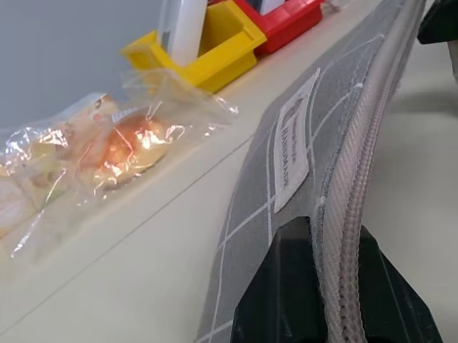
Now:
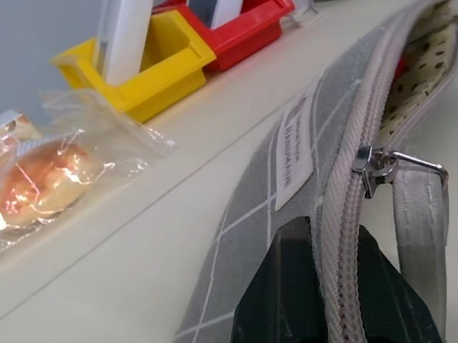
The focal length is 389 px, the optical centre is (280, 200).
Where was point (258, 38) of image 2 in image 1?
[302, 22]
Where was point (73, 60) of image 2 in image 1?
[145, 46]
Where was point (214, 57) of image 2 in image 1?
[265, 39]
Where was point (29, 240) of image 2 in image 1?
[124, 192]
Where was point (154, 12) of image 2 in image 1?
[209, 3]
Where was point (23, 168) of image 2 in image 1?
[120, 131]
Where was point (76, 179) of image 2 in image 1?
[161, 140]
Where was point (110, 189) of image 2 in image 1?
[187, 148]
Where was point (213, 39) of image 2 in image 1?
[264, 23]
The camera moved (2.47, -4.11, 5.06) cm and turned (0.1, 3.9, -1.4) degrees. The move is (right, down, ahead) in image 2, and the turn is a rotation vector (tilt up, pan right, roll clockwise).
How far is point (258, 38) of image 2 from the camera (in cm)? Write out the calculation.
In image 1: (302, 22)
Lens distortion: small
Corrected for the turn = (302, 22) rotated by (-0.1, -3.9, 1.4) degrees = (280, 23)
Parallax in x = 280 - 258 = 22 px
Pixels from centre = 280 - 280 = 0 px
Depth = (focal length · move right - pixels from centre · move ahead) / parallax = (389 · 2.47 - 0 · 5.06) / 22 = (960.83 - 0) / 22 = 960.83 / 22 = 43.7 cm
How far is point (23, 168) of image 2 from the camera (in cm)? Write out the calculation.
In image 1: (120, 131)
Lens distortion: small
Corrected for the turn = (120, 131) rotated by (-0.1, -3.9, 1.4) degrees = (90, 125)
Parallax in x = 90 - 23 = 67 px
Pixels from centre = 90 - 280 = -190 px
Depth = (focal length · move right - pixels from centre · move ahead) / parallax = (389 · 2.47 - (-190) · 5.06) / 67 = (960.83 - (-961.4)) / 67 = 1922.23 / 67 = 28.7 cm
